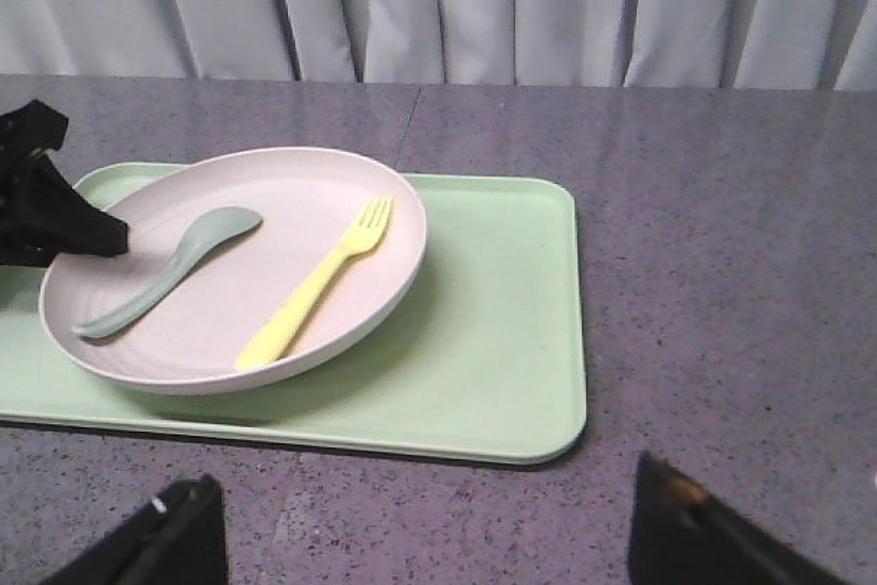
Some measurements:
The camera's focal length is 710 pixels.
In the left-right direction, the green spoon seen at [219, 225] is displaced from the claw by 0.137 metres to the left.
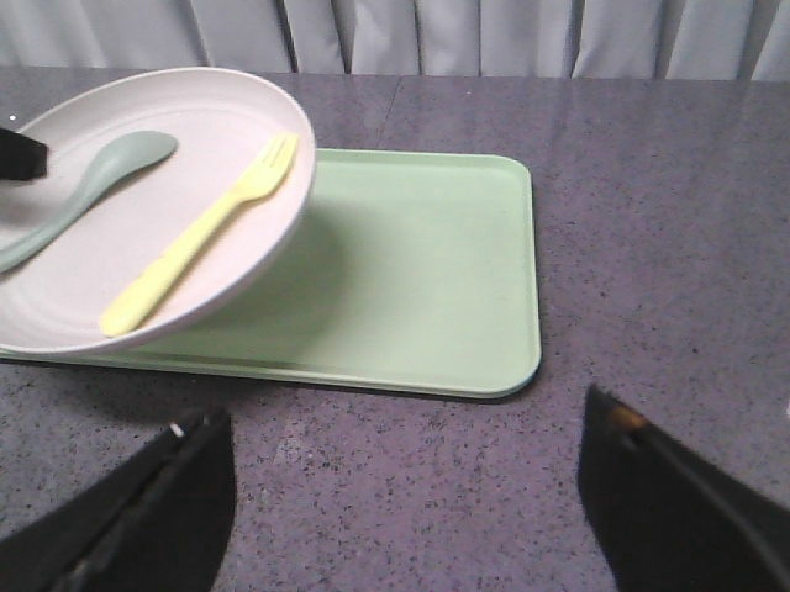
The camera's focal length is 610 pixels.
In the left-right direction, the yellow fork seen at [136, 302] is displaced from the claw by 0.146 metres to the left.
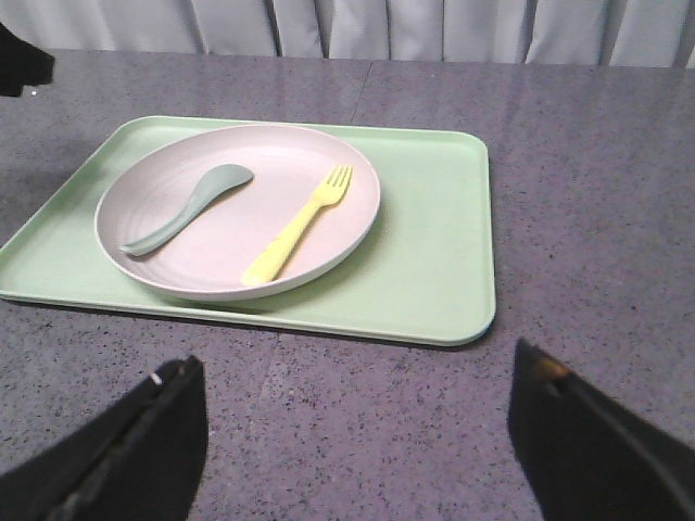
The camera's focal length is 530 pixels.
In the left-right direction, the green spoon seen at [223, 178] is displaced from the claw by 0.112 metres to the left.
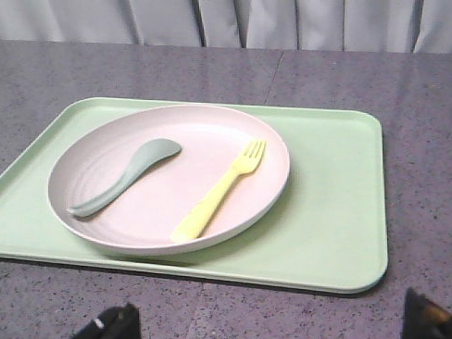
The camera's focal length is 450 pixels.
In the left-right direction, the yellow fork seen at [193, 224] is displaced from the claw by 0.063 metres to the left.
